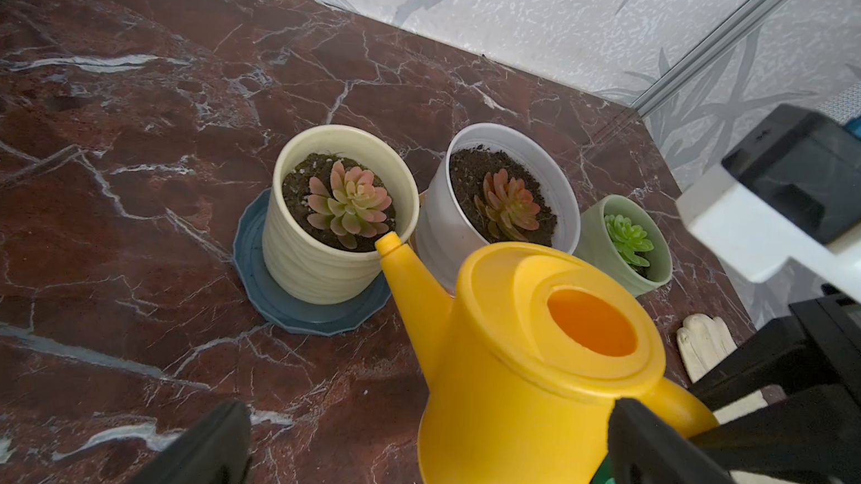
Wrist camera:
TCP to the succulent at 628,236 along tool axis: 28.3 cm
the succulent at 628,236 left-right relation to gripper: right
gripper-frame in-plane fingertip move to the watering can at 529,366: 3.9 cm right and 2.5 cm down
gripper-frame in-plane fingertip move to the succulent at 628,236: 21.8 cm right and 11.9 cm down
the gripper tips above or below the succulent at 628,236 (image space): below
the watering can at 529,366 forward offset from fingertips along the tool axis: 3.8 cm
